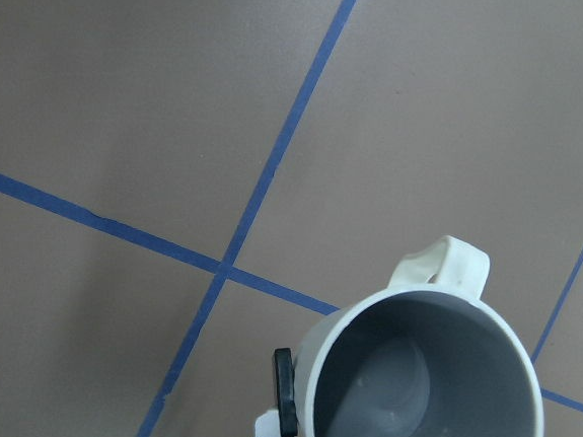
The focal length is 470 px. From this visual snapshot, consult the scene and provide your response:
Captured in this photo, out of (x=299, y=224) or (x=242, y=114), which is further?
(x=299, y=224)

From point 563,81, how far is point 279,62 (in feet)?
1.00

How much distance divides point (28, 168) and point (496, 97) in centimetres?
38.2

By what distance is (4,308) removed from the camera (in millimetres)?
291

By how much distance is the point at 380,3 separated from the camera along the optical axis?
1.178ft

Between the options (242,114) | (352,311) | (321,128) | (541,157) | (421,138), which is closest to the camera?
(352,311)

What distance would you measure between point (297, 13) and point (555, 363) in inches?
19.39

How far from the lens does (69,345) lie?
31.2cm

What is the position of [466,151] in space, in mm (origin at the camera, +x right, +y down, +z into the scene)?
(159, -61, 427)

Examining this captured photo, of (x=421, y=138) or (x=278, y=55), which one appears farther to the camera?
(x=421, y=138)

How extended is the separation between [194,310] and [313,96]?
18.1 cm

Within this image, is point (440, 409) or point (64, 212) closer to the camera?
point (440, 409)

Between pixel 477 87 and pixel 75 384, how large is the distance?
0.40 meters

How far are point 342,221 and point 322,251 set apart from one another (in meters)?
0.03

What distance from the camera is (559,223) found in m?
0.50

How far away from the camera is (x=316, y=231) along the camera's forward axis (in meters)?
0.38

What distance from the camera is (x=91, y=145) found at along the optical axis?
293mm

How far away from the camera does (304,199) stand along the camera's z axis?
0.36 metres

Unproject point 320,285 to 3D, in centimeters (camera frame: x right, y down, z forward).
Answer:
(2.4, 5.5, 38.8)

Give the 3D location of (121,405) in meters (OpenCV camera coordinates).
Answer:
(-0.121, 0.132, 0.335)

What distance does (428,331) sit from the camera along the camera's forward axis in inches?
7.87

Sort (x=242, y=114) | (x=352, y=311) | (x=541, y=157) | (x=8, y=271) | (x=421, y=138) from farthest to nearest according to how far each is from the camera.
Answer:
(x=541, y=157) > (x=421, y=138) > (x=242, y=114) > (x=8, y=271) > (x=352, y=311)

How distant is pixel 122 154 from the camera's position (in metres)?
0.30
